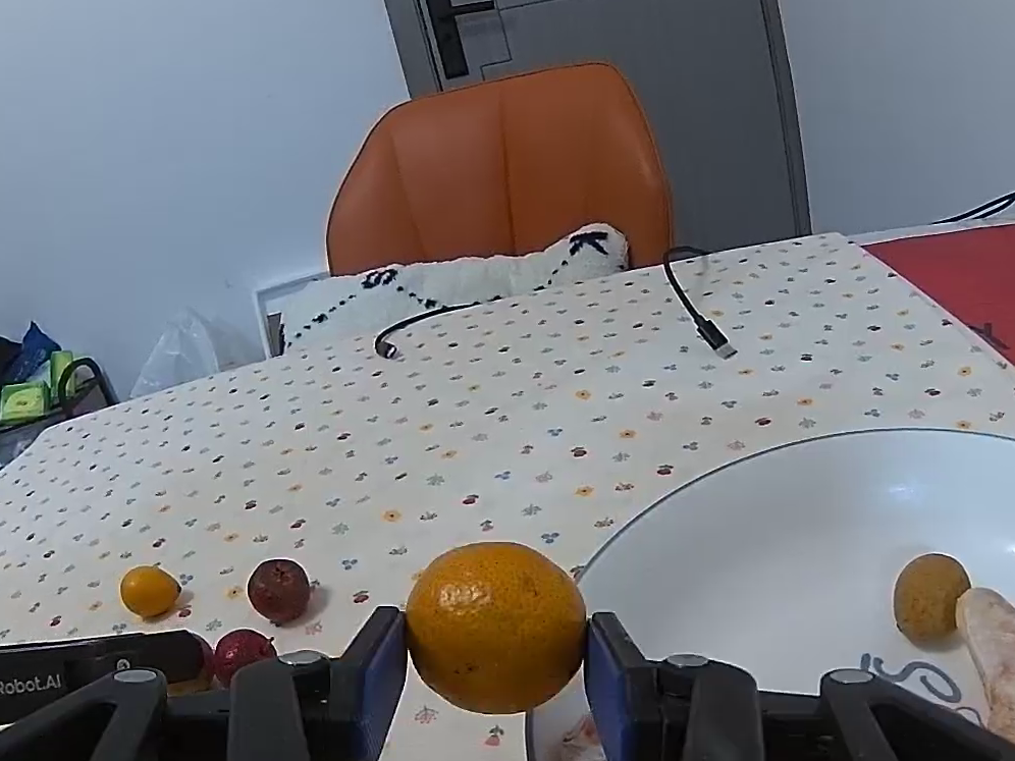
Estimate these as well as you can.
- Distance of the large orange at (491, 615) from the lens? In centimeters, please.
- 12.1 centimeters.
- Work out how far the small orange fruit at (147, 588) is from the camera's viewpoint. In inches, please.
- 12.3 inches.
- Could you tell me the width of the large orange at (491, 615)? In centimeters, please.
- 3.0 centimeters.
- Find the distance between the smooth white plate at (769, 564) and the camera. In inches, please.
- 9.4 inches.
